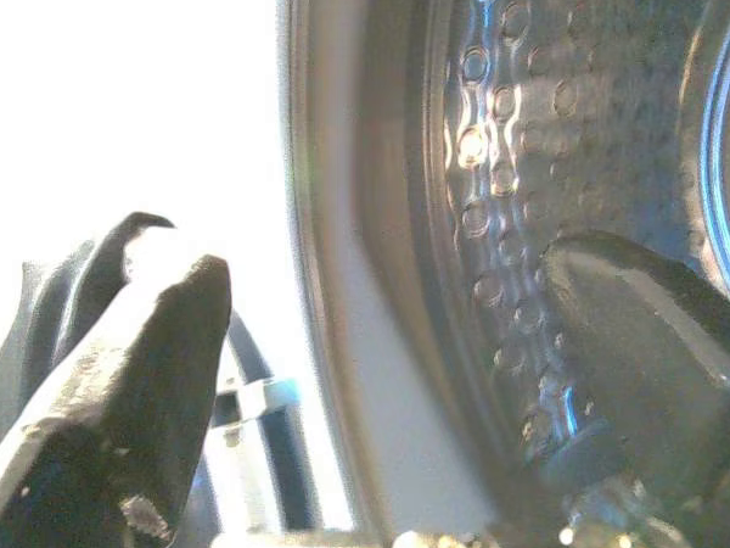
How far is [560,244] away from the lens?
90 mm

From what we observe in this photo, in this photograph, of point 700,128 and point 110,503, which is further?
point 700,128

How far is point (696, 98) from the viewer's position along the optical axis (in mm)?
446

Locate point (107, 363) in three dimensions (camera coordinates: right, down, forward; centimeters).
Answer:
(-3.2, 1.1, 6.0)

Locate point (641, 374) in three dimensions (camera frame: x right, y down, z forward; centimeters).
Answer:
(4.1, 1.5, 7.3)

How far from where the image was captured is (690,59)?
17.08 inches

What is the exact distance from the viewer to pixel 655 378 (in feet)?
0.230

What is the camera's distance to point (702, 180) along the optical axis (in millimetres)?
466

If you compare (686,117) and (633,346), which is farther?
(686,117)

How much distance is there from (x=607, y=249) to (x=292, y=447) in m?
0.228

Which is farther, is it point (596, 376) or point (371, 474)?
point (371, 474)

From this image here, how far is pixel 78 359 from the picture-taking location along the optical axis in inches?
2.43

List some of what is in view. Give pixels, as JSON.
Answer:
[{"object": "perforated drum wall", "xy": [507, 146]}]

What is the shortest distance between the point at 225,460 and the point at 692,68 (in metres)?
0.497

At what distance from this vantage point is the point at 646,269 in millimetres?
74

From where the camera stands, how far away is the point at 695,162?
1.512 feet

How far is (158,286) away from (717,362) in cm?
7.5
